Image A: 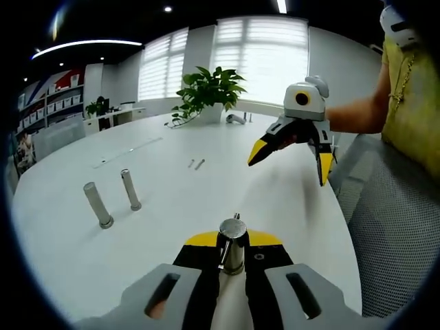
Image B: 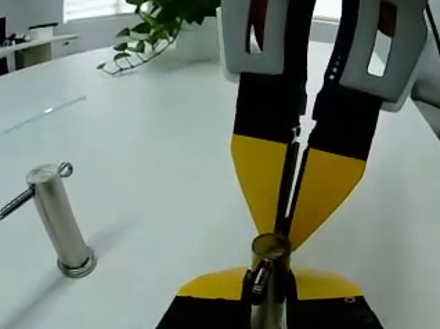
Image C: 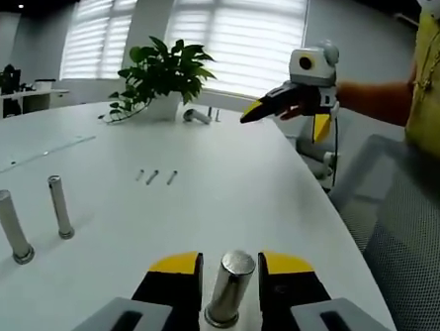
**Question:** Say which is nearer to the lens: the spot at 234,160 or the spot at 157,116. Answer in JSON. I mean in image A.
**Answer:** {"estimate": "spot at 234,160"}

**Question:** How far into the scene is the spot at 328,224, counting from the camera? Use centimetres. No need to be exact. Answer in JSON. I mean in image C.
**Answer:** {"estimate_cm": 28}

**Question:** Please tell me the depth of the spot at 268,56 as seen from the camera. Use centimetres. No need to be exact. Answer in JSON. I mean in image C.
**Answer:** {"estimate_cm": 215}

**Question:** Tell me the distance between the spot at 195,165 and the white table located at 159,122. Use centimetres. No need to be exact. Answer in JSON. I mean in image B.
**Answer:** {"estimate_cm": 12}

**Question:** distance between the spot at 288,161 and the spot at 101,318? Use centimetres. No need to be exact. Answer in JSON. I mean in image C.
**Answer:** {"estimate_cm": 58}

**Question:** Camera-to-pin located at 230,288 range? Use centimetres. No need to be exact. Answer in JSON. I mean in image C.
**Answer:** {"estimate_cm": 10}

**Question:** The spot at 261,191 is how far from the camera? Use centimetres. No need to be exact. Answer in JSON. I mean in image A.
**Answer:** {"estimate_cm": 26}

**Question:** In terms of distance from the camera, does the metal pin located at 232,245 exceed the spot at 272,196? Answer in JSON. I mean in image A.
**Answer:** {"estimate": false}

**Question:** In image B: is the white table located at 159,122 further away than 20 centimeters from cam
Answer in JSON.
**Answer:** {"estimate": true}

